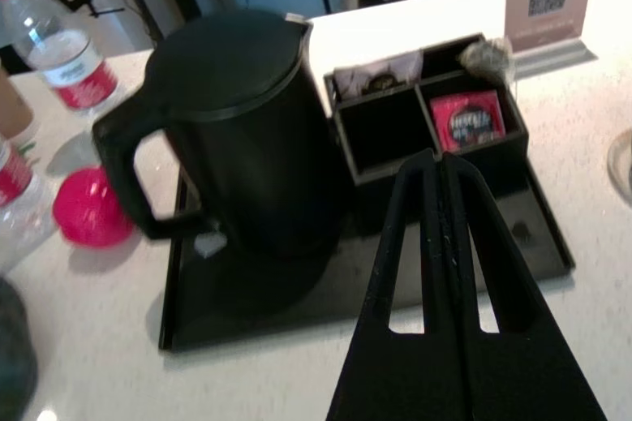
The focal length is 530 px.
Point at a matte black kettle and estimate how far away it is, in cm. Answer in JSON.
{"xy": [238, 135], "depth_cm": 37.4}
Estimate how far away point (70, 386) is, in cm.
44.8
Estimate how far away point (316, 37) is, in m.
0.670
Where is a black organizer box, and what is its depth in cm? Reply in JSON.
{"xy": [424, 118], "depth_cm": 50.5}
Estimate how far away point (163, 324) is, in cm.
45.4
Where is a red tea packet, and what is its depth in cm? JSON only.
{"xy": [468, 120], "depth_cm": 51.5}
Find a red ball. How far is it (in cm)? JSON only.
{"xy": [87, 212], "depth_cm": 48.1}
